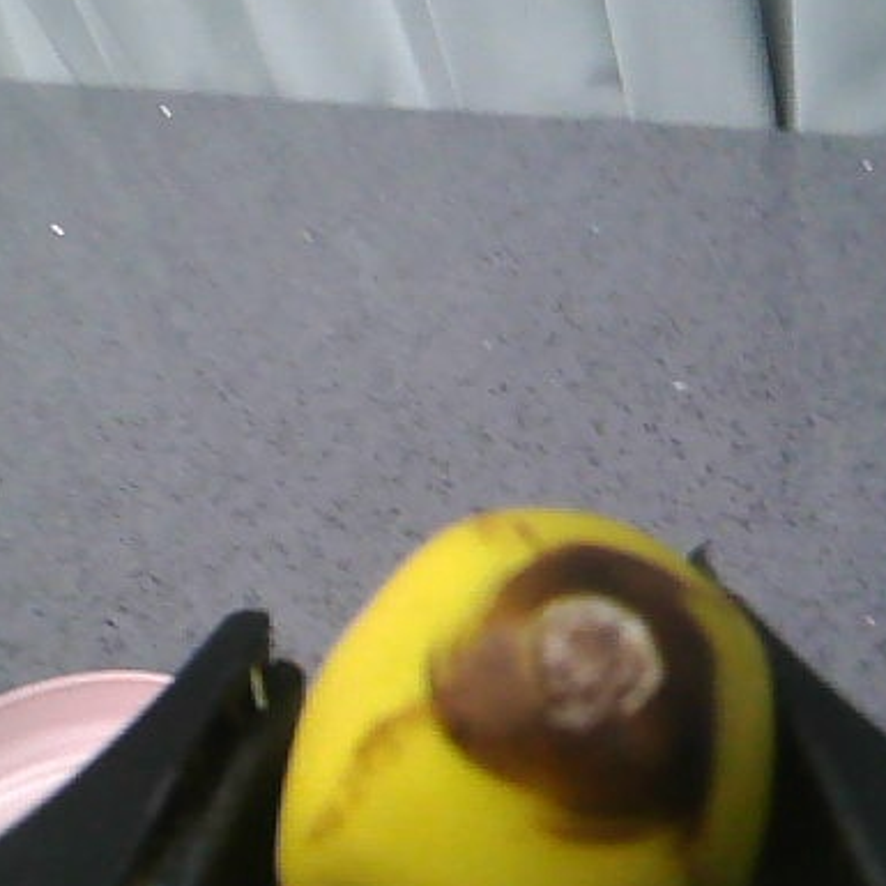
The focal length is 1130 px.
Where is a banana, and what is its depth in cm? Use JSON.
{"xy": [528, 774], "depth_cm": 7.5}
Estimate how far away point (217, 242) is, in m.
0.653
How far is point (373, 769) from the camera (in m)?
0.080
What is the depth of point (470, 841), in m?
0.075
